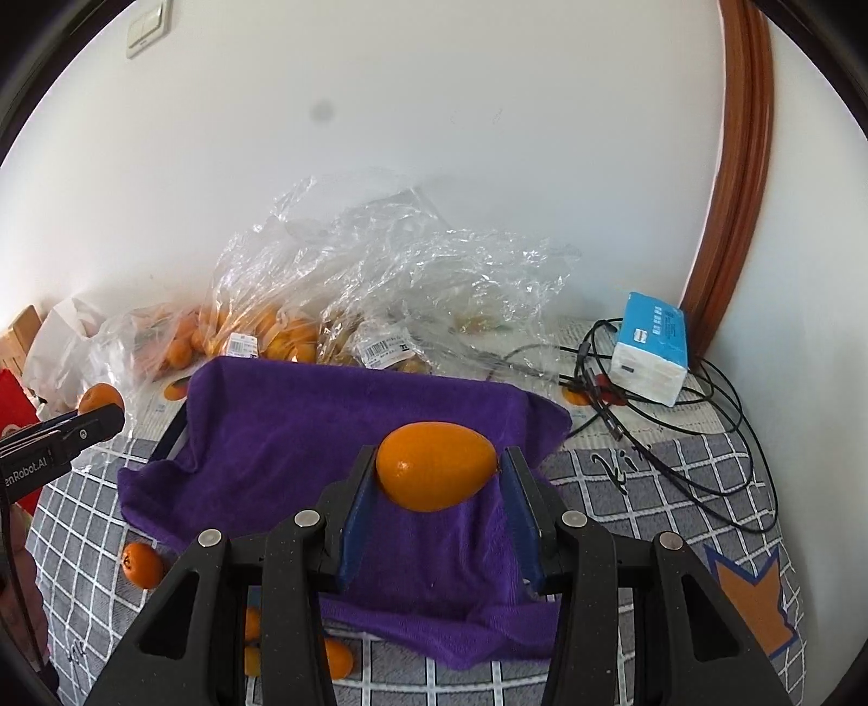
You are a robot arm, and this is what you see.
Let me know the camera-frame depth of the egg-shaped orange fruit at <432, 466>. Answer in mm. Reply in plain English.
The range from the camera to the egg-shaped orange fruit at <432, 466> is 100 mm.

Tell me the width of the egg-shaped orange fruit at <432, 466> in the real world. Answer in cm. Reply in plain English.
The true width of the egg-shaped orange fruit at <432, 466> is 4.0 cm.

